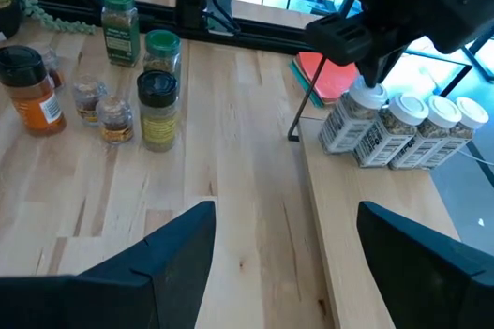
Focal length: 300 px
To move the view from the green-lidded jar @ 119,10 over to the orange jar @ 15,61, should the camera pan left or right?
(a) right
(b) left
(b)
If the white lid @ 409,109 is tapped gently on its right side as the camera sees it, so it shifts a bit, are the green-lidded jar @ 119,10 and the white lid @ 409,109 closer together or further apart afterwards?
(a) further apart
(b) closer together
(b)
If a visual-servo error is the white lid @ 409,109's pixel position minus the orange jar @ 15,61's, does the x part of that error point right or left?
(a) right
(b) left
(a)
